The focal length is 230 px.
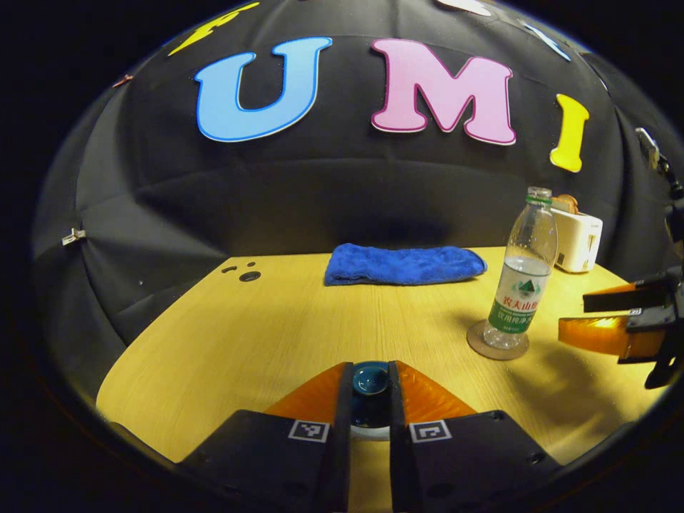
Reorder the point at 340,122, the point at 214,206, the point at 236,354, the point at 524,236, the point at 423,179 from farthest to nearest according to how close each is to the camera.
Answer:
the point at 214,206, the point at 423,179, the point at 340,122, the point at 236,354, the point at 524,236

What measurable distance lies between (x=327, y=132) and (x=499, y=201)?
1.457 ft

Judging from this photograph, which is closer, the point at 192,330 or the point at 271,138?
the point at 192,330

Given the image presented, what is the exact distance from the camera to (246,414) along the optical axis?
0.07 metres

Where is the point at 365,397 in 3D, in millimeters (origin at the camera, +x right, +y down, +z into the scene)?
(11, 90, 104)

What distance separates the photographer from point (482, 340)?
0.787ft

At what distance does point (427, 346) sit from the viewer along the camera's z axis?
0.25m

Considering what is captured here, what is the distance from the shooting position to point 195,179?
1.508 feet

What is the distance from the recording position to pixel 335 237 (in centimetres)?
56.3

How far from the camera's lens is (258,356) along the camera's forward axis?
0.856 feet

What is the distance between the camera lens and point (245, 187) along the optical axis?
48.4 centimetres

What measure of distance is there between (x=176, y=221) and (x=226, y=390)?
558 millimetres

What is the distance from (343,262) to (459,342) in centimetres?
30.4

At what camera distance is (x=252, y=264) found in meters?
0.57

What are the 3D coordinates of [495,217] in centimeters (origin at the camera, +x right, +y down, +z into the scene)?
(39.1, -11.9, 48.4)

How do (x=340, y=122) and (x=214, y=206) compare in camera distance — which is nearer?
(x=340, y=122)

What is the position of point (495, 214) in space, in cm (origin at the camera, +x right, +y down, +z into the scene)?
(38.8, -12.8, 47.8)

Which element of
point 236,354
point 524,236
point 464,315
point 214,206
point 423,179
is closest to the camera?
point 524,236

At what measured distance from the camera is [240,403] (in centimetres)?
18.2

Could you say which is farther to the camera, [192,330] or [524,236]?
[192,330]

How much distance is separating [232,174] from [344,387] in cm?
53.3

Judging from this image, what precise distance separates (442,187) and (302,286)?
38.8 centimetres

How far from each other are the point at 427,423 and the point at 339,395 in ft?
0.16
